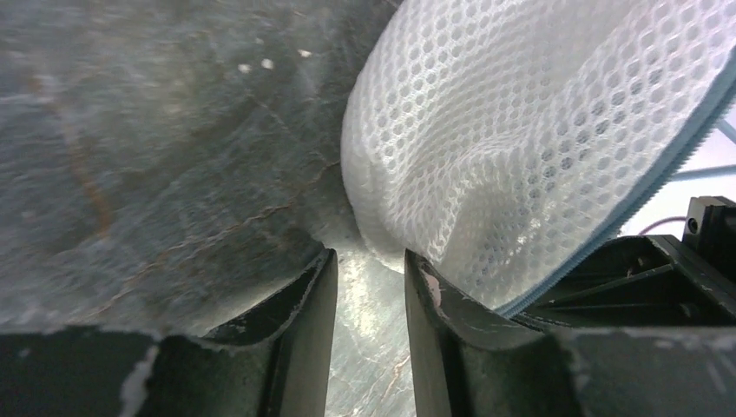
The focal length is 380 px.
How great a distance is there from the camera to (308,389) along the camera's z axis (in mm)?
95

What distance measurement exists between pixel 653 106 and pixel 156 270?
0.134 metres

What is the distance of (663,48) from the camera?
0.270ft

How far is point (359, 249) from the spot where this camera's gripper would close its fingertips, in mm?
16

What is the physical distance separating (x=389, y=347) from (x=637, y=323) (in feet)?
0.391

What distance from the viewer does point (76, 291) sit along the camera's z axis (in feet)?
0.301

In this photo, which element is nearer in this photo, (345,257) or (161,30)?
(161,30)

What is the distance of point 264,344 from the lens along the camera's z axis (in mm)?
61

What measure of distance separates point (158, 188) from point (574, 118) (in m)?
0.110

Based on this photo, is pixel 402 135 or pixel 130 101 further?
pixel 402 135

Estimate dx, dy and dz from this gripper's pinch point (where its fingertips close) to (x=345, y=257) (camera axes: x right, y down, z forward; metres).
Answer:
(-0.010, 0.002, 0.011)

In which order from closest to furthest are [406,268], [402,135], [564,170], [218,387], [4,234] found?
[218,387], [4,234], [564,170], [402,135], [406,268]

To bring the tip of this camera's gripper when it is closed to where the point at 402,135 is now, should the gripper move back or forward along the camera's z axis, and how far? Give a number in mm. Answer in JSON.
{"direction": "back", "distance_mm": 26}

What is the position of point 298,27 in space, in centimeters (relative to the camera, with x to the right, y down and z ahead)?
(-2.3, -5.5, 11.2)

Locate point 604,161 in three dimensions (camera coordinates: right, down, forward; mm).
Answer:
(60, -13, 97)

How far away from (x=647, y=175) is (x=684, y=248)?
8.0cm

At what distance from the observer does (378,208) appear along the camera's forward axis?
140 millimetres

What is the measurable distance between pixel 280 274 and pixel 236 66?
0.072 metres

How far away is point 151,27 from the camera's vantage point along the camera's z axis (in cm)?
8.7

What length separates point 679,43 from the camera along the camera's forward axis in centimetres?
8.1

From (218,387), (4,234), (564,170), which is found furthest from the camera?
(564,170)

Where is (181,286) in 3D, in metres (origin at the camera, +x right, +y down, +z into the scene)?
(-0.057, 0.023, 0.111)

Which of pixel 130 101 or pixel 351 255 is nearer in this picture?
pixel 130 101

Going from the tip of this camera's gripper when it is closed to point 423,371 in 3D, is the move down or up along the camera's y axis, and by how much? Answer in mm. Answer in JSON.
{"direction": "down", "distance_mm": 28}

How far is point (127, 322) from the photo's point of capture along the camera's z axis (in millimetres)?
103

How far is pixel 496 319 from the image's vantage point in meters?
0.081
